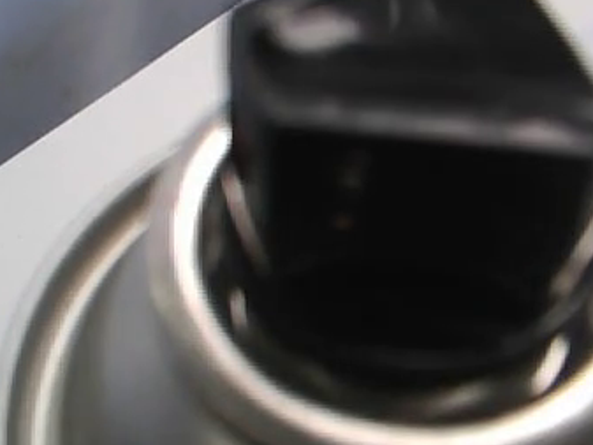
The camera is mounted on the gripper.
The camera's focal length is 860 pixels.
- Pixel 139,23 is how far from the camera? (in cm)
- Roughly 61.6 centimetres from the viewpoint.
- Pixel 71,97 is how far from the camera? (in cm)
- Roughly 62.9 centimetres from the viewpoint.
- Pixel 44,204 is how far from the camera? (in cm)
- Roughly 44.2 centimetres from the viewpoint.
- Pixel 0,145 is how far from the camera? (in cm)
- Roughly 62.5 centimetres from the viewpoint.
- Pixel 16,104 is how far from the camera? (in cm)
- Roughly 61.1 centimetres from the viewpoint.
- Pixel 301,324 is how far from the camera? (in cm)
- Roughly 7.0 centimetres from the viewpoint.
